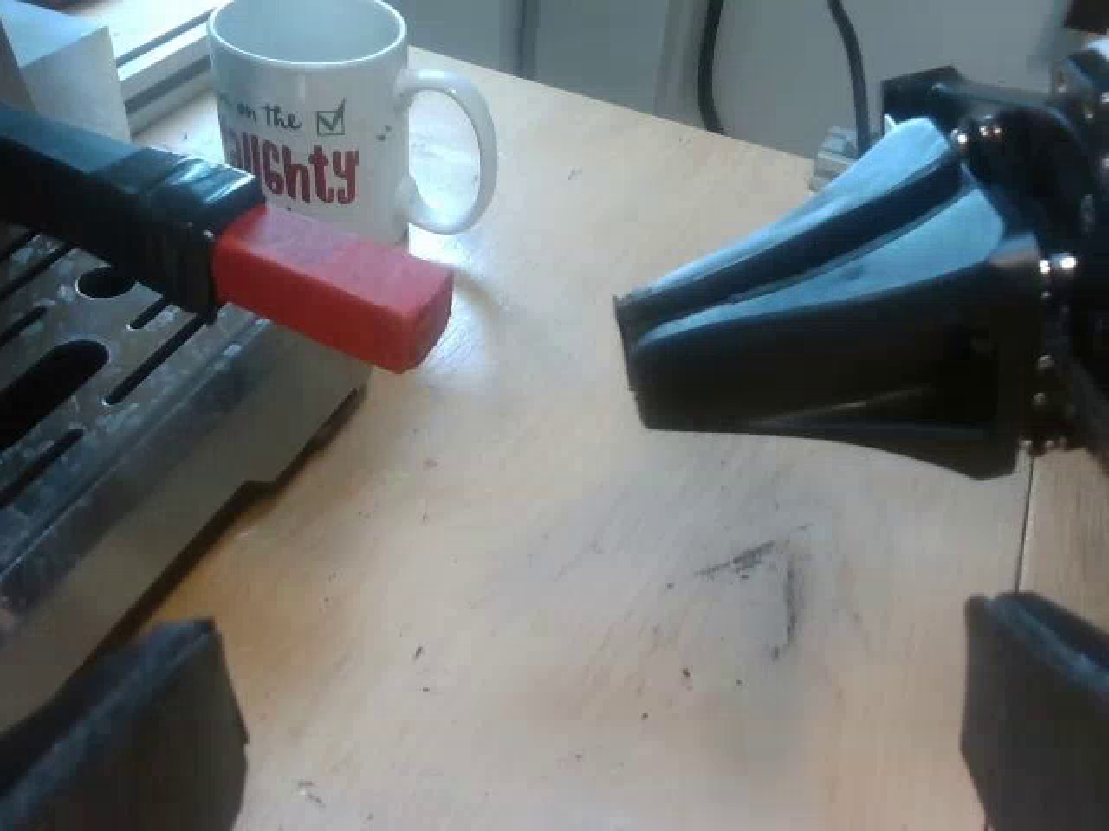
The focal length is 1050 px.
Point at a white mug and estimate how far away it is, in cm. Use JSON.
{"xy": [317, 87], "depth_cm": 41.6}
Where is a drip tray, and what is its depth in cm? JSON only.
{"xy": [141, 411], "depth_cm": 31.5}
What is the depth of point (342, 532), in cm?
36.2
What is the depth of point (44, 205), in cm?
24.3
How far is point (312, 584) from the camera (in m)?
0.345
